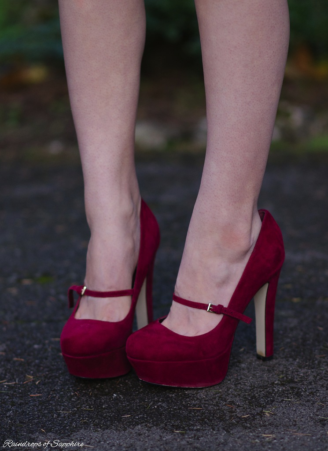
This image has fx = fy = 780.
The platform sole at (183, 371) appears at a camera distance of 836 millimetres.
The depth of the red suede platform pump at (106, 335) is 855 millimetres.
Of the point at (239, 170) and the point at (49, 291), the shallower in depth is the point at (239, 170).
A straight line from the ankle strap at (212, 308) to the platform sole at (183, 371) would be 75 millimetres long.
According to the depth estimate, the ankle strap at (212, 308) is 850 millimetres from the camera.
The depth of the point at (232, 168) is 834 millimetres.
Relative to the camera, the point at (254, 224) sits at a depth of 874 millimetres.
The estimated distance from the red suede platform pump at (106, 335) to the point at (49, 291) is 300 millimetres.
